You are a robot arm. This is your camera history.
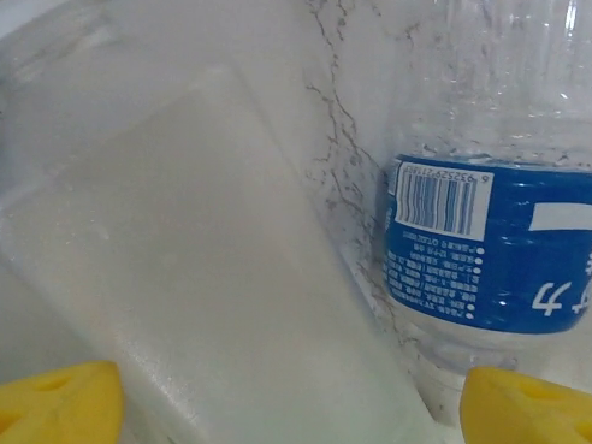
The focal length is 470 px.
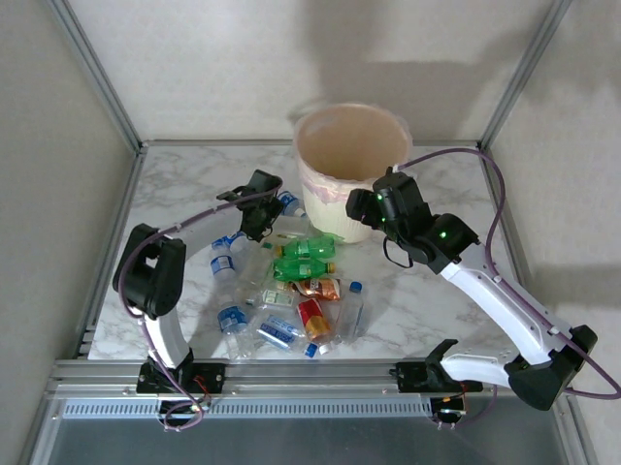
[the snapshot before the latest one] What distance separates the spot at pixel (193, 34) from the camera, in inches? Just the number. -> 5.1
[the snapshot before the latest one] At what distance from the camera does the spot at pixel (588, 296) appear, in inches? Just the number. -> 5.4
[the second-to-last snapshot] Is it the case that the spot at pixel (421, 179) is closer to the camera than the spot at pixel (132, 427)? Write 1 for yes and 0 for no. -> 0
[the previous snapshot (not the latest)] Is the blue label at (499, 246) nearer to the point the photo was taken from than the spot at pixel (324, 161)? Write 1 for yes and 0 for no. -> 1
